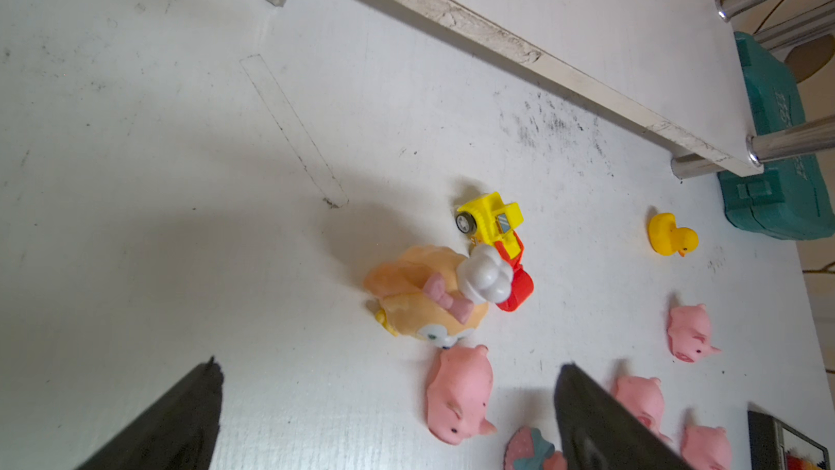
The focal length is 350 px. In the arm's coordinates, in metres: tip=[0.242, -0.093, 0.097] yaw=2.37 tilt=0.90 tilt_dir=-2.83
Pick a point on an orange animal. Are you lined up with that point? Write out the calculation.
Orange animal: at (422, 303)
Where the gripper would land if lowered straight down: (298, 346)
Gap right in the image ≈ 0.036 m
Gap up in the image ≈ 0.019 m
Image right, in the arm's axes = (cos(yaw), sin(yaw)) = (cos(2.37), sin(2.37)) = (-0.717, 0.697)
Image up, in the arm's axes = (-sin(yaw), cos(yaw)) = (-0.697, -0.717)
Move = gap right · image right + gap up · image up = 0.036 · (-0.717, 0.697) + 0.019 · (-0.697, -0.717) = (-0.039, 0.011) m
New position = tip + move = (0.242, -0.093) + (-0.039, 0.011) = (0.203, -0.082) m
Distance to move = √((-0.039)² + 0.011²) = 0.041 m
Lined up (within 0.02 m)? 0.041 ≥ 0.02, so no
